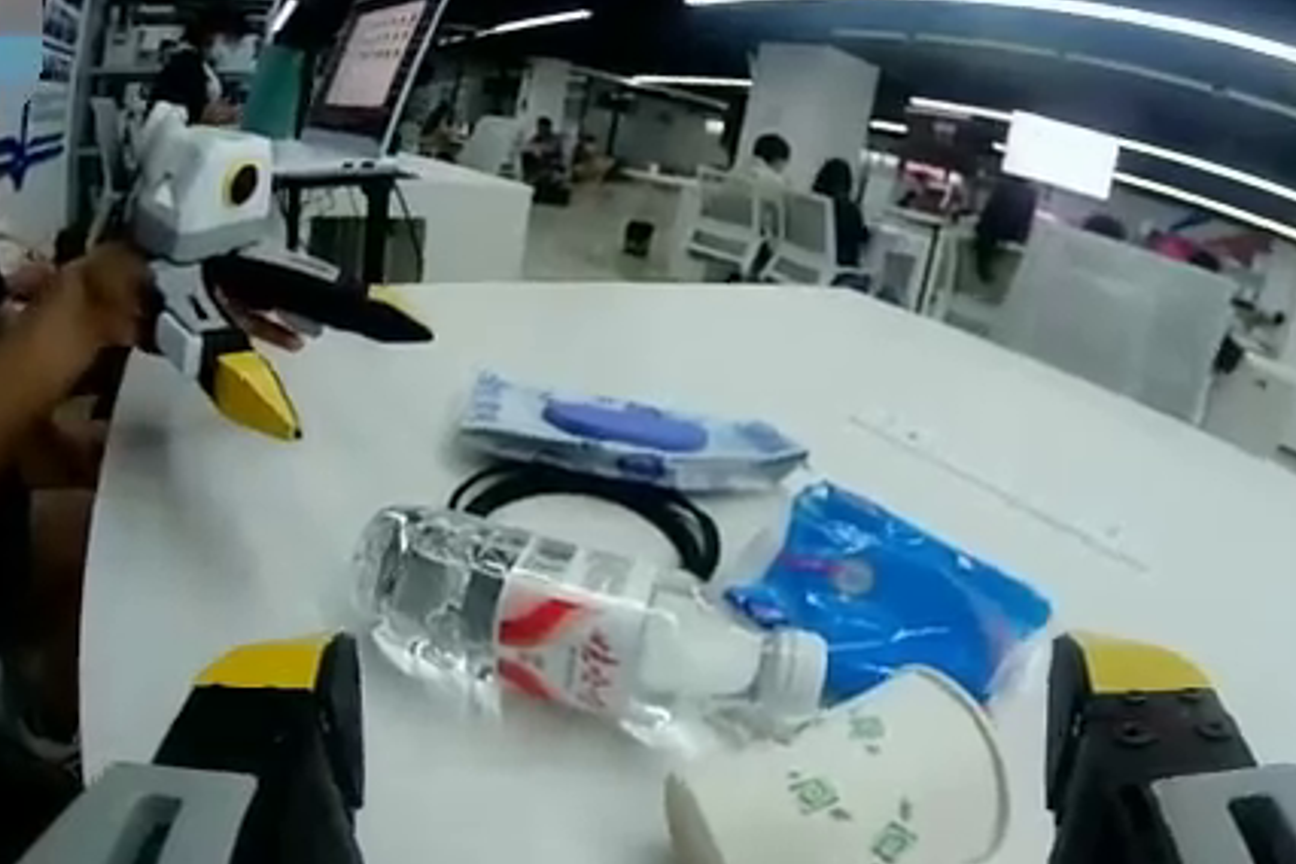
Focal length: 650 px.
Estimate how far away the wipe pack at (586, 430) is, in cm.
39.3
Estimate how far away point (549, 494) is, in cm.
35.4
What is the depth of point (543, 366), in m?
0.55
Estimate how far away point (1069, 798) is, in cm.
6.6
